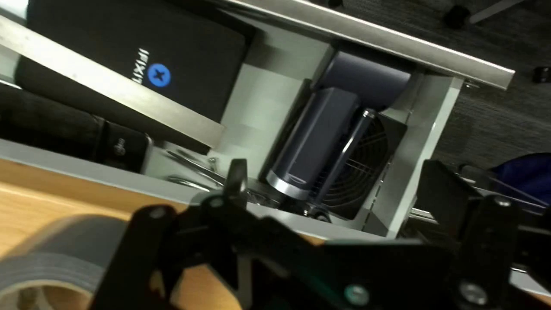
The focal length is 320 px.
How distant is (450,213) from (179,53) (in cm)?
27.0

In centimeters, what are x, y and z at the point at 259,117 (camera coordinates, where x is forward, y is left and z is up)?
(35.3, 1.8, 4.2)

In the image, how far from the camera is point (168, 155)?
353mm

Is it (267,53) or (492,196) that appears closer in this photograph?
(492,196)

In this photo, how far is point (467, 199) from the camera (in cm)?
12.5

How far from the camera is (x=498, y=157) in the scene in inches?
55.93

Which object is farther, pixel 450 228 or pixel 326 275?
pixel 450 228

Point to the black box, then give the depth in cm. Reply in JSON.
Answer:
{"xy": [194, 65], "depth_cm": 31.0}

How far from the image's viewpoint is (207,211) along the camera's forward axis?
0.109 meters

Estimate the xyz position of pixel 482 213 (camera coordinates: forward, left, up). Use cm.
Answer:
(10.4, -6.8, -1.9)

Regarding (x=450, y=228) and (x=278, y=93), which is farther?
(x=278, y=93)

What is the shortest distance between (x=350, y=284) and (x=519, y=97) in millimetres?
1669

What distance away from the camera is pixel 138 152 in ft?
1.062

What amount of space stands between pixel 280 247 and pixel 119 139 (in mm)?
283

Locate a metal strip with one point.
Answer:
(107,85)

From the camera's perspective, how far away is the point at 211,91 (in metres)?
0.316

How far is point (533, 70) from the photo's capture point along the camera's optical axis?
1.326 m

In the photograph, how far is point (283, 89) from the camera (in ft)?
1.137

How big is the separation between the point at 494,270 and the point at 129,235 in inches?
3.83
